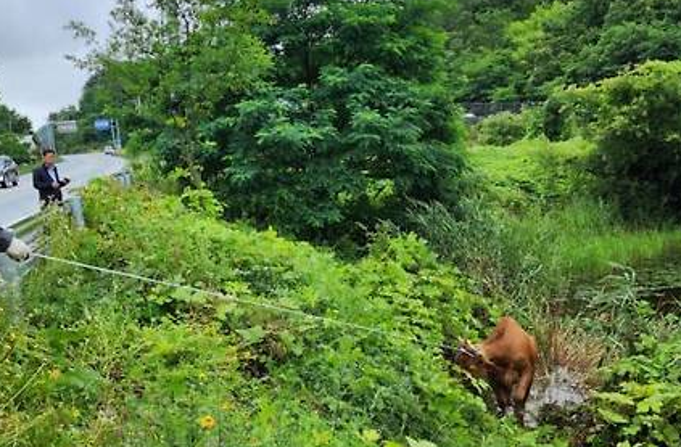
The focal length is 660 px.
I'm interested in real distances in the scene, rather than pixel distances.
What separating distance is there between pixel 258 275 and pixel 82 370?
2.82 meters

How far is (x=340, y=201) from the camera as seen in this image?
11300 millimetres

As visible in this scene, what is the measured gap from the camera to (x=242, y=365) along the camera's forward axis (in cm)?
406

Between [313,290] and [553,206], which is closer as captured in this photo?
[313,290]

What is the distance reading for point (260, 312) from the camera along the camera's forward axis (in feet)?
15.5

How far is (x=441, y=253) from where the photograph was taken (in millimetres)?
10279

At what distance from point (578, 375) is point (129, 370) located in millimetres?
5097

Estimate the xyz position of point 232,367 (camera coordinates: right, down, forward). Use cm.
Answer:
(-62, 83, 371)

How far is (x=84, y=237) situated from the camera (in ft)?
18.3

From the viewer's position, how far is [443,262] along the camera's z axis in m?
9.63

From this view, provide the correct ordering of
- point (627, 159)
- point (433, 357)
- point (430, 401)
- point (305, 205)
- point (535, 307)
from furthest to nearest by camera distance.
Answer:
point (627, 159)
point (305, 205)
point (535, 307)
point (433, 357)
point (430, 401)

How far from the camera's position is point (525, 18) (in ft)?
228

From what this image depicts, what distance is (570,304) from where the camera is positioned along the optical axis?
32.2 ft

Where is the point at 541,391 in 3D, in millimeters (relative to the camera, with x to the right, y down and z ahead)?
(1946, 1647, 6655)

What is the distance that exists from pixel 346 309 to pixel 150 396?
2.52 meters

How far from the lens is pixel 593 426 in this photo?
5.57 m

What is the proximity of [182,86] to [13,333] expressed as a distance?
7.54 meters

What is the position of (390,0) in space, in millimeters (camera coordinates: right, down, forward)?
(839, -3877, 11778)

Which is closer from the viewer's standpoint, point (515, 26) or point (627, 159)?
point (627, 159)

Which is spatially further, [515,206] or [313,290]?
[515,206]

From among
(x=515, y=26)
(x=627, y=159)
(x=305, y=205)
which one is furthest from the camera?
(x=515, y=26)

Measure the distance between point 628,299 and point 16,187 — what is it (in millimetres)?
29376

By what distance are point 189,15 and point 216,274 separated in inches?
242
